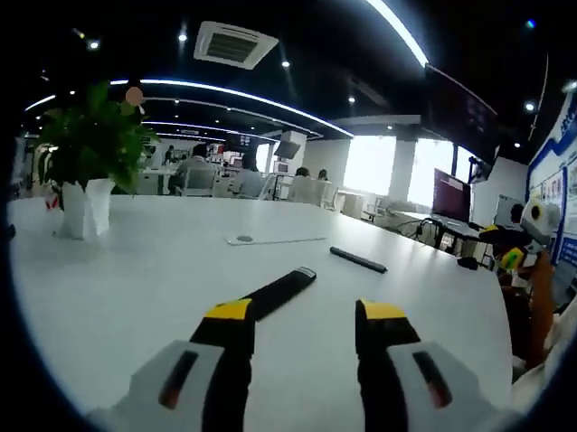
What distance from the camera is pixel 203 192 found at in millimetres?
2455

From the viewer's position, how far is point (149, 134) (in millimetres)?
347

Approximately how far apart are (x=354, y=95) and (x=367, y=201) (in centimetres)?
274.8

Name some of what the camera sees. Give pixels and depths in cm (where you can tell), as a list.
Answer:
- potted plant (89, 157)
- flat white strip (275, 239): 48.9 cm
- black remote (281, 289): 25.8 cm
- white table (135, 279)
- thin dark laser pointer (358, 259): 41.1 cm

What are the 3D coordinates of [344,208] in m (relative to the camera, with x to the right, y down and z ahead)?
(1.398, -0.196, 4.661)

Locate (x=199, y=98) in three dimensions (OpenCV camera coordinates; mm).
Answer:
(-2525, -3229, 4130)

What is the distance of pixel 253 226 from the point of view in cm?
57.7

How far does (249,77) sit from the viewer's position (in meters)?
2.99

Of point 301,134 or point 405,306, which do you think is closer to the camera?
point 405,306

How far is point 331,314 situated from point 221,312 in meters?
0.18

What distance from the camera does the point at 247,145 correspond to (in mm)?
3311

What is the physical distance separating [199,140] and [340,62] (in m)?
5.08

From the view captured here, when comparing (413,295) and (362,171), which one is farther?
(362,171)

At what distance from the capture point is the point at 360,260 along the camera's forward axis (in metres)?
0.41

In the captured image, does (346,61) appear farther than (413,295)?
Yes

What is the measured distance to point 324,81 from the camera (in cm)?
292.1

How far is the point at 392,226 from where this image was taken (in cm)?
387.1

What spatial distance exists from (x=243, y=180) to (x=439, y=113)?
7.936 feet
